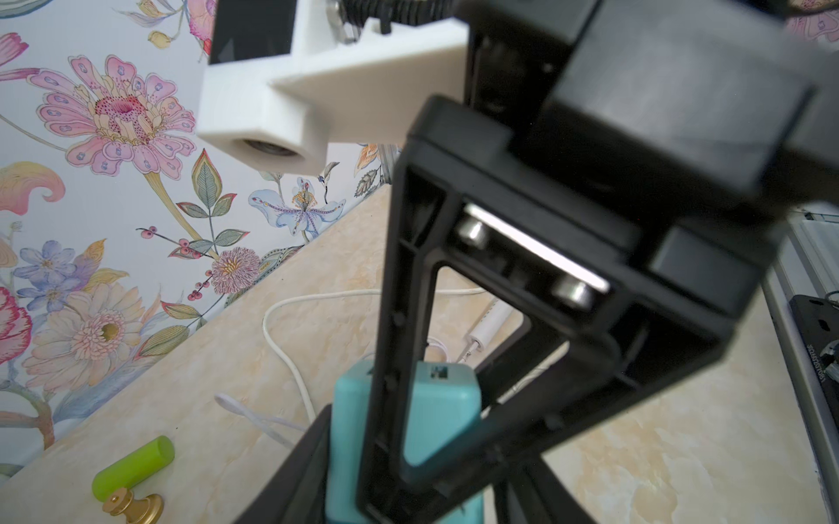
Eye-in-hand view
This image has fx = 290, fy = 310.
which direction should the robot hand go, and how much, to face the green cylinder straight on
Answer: 28.0 cm to the left and 22.7 cm down, roughly.
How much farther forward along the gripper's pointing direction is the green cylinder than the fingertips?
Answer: 11.8 cm from the fingertips.
